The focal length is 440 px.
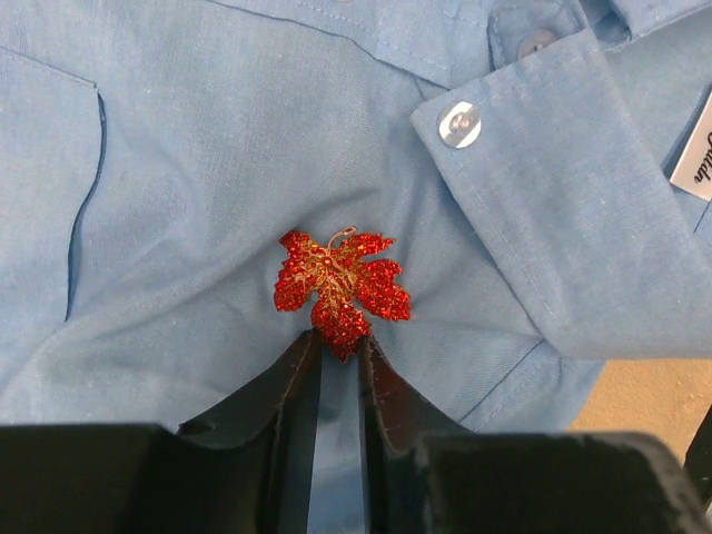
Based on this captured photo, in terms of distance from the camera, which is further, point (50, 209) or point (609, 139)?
point (50, 209)

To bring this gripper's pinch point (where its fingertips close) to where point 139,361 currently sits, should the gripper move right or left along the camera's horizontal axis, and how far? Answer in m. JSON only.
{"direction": "left", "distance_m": 0.063}

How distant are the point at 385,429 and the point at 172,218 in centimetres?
10.0

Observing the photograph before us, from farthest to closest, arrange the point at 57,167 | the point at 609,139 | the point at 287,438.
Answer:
the point at 57,167, the point at 609,139, the point at 287,438

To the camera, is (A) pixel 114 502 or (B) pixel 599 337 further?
(B) pixel 599 337

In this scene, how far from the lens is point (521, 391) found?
0.510 feet

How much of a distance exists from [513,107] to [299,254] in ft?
0.239

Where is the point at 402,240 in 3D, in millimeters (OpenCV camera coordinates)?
(13, -10, 140)

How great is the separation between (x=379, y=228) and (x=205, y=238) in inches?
2.18

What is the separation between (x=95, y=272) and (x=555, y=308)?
146 mm

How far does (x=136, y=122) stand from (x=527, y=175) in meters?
0.114

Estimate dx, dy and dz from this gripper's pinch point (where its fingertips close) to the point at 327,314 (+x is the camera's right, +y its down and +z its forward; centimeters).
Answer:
(-0.3, -1.0, -1.0)

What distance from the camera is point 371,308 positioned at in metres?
0.137

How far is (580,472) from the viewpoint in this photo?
0.104 ft

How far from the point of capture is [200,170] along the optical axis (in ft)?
0.431

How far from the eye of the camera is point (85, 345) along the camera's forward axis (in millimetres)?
134

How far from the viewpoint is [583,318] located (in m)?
0.130

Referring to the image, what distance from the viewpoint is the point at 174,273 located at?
0.137 metres

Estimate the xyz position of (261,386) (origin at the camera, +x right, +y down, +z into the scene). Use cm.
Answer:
(-2.2, 2.5, 9.5)

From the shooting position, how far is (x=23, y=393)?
133 mm

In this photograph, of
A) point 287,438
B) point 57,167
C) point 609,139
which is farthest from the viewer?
point 57,167

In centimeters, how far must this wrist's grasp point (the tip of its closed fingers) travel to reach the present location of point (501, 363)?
5.8

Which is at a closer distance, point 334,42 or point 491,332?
point 334,42

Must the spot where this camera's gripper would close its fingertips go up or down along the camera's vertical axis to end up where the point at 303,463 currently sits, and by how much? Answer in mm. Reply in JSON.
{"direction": "down", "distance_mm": 19}

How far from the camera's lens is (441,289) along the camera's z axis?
0.478 feet

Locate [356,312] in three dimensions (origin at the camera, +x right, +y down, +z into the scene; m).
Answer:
(-0.002, 0.013, 0.138)

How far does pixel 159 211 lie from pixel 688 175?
17.0 cm
